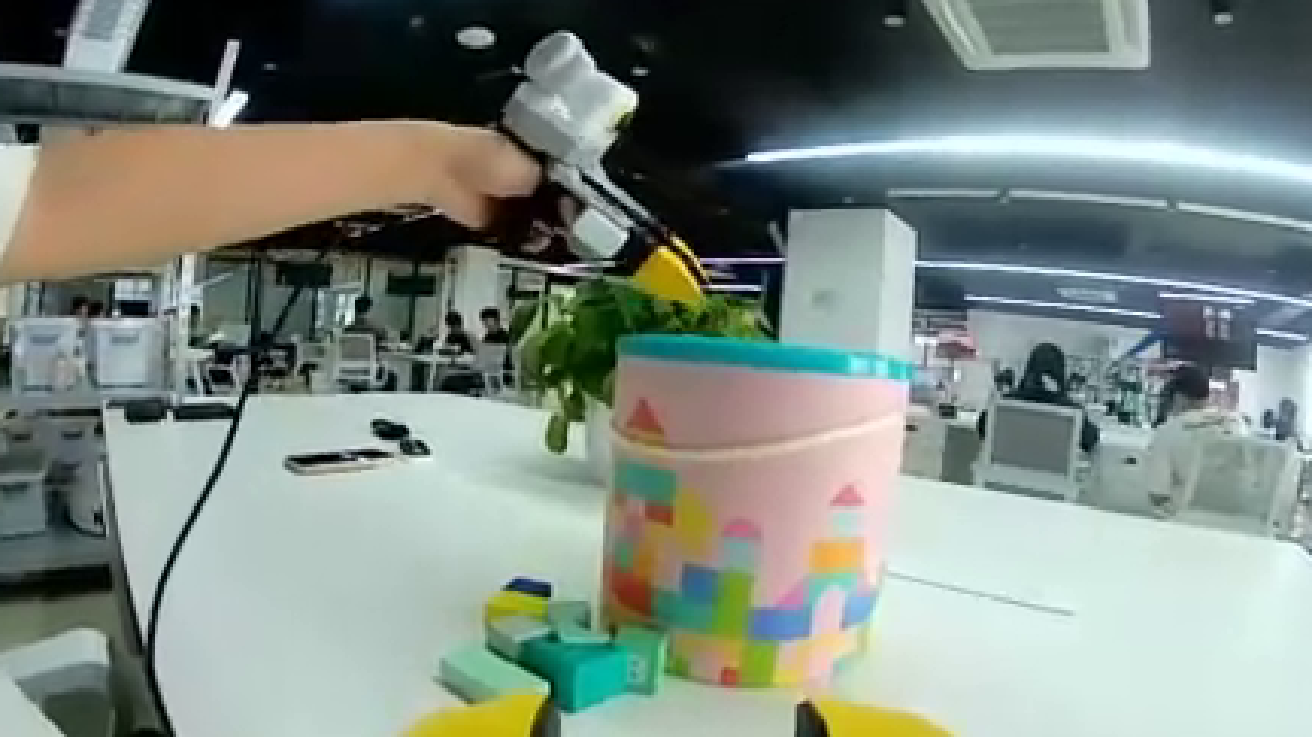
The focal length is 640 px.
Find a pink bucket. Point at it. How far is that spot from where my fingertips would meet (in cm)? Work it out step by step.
Where the fingertips would meet: at (706, 675), depth ≈ 12.8 cm
Pink bucket: at (749, 526), depth ≈ 34.4 cm
Forward = object depth - fingertip depth = 34.4 - 12.8 = 21.6 cm
Right of the fingertips ≈ 4.2 cm
Down from the fingertips ≈ 0.6 cm
Distance = √(forward² + right² + down²) = √(21.6² + 4.2² + 0.6²) = 22.0 cm
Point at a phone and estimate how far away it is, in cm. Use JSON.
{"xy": [337, 459], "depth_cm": 85.0}
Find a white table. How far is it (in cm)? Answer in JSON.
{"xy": [1149, 708], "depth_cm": 28.8}
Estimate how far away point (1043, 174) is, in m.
3.983
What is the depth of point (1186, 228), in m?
4.011
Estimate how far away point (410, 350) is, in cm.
570.4
